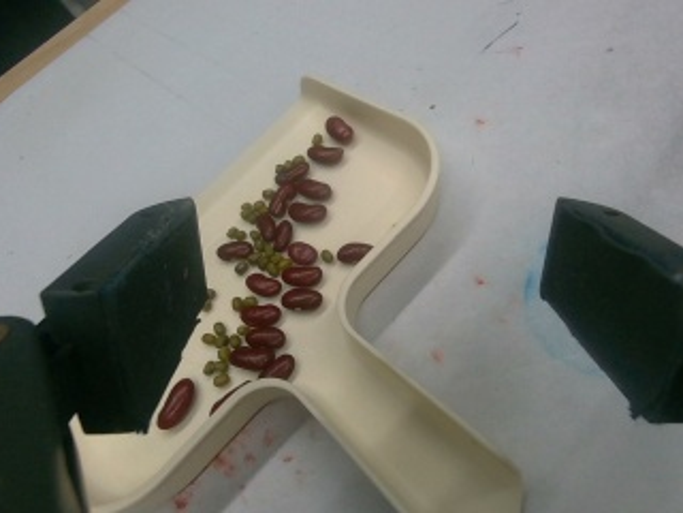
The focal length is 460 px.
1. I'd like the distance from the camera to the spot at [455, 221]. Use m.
0.168 m.
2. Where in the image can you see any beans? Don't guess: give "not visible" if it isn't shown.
[274, 257]
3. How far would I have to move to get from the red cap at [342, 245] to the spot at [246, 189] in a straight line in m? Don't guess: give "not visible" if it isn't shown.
not visible
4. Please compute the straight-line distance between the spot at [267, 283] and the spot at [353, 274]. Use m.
0.038 m.
